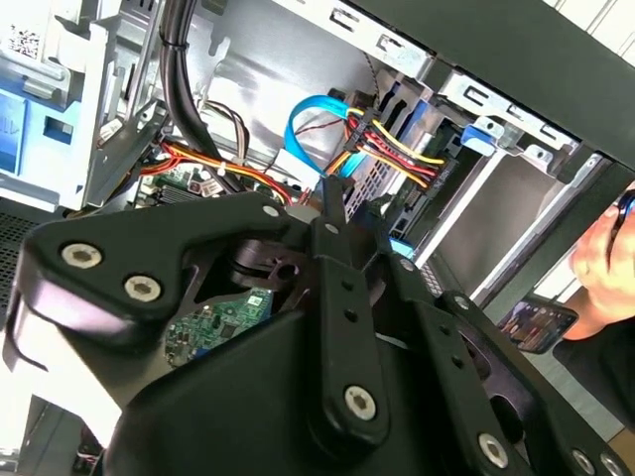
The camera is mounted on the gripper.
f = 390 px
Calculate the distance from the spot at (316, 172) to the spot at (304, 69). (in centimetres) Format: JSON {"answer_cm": 19.4}
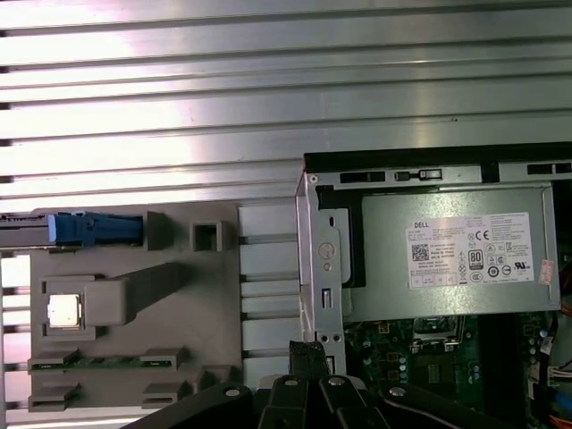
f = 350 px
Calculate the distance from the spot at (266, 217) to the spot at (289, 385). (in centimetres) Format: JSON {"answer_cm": 27.0}
